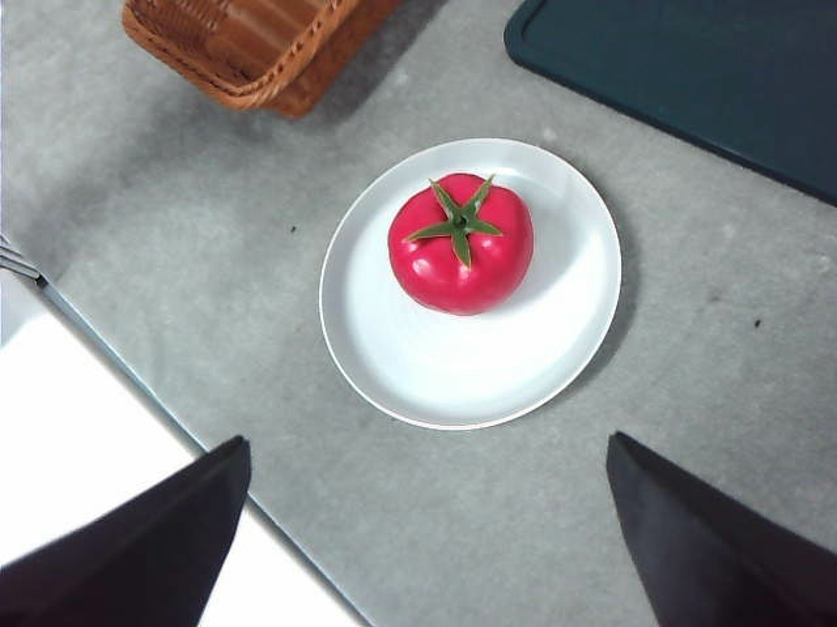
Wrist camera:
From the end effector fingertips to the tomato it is 0.196 m.
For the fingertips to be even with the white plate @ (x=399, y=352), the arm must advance 0.228 m.
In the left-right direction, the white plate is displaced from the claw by 0.019 m to the left.
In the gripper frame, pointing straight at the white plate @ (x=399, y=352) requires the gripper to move down.
